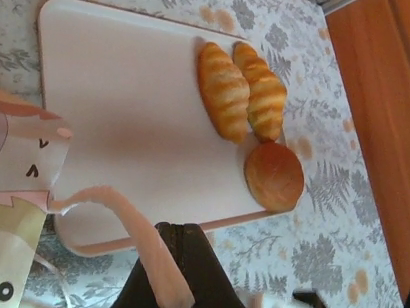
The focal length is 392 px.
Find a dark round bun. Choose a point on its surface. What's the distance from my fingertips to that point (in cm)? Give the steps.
Where the fingertips would meet: at (175, 241), depth ≈ 9.6 cm
Dark round bun: at (274, 175), depth ≈ 51.0 cm
Forward = object depth − fingertip depth = 51.0 − 9.6 = 41.4 cm
Right of the fingertips ≈ 13.6 cm
Down from the fingertips ≈ 5.6 cm
Distance = √(forward² + right² + down²) = √(41.4² + 13.6² + 5.6²) = 43.9 cm
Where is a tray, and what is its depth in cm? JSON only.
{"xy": [128, 119], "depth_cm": 44.1}
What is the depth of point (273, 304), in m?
0.161
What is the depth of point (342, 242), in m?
0.640
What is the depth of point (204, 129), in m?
0.512
